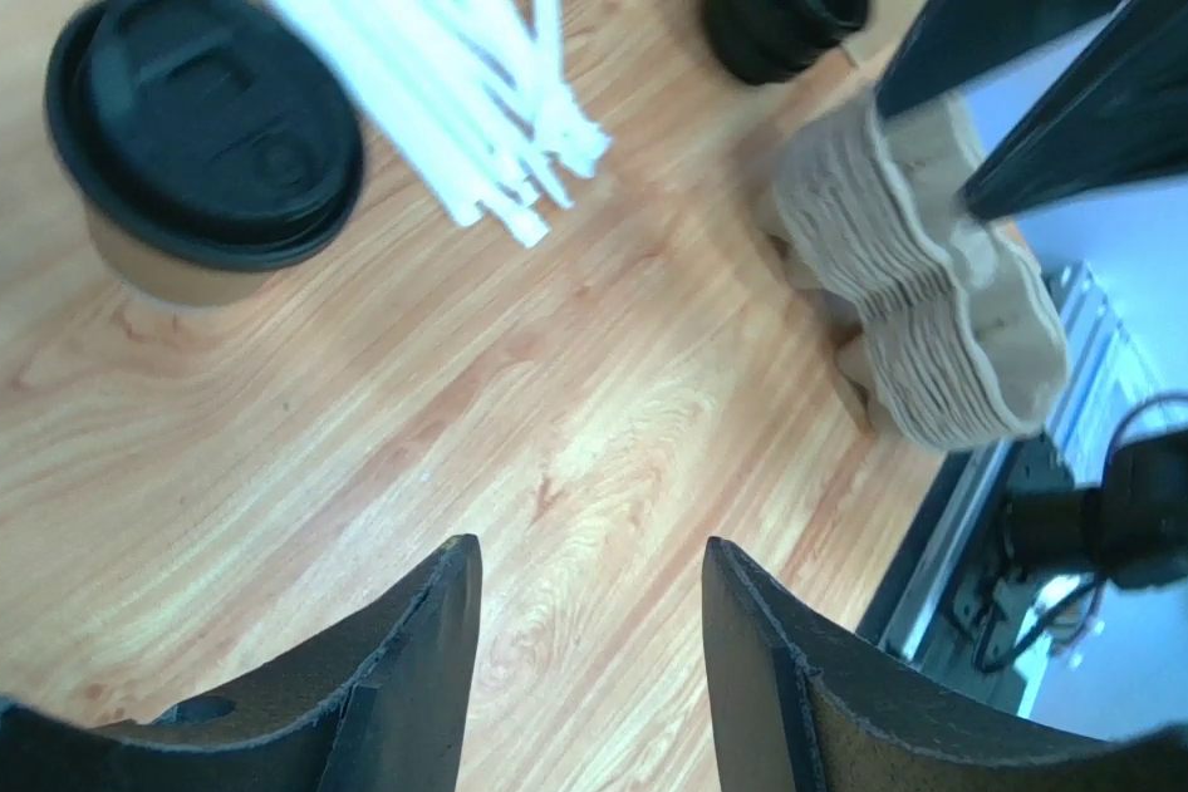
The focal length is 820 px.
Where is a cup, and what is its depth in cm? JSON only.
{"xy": [196, 104], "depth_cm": 23.0}
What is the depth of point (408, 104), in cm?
38.2
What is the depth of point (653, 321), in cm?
44.7
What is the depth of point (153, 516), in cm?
29.8
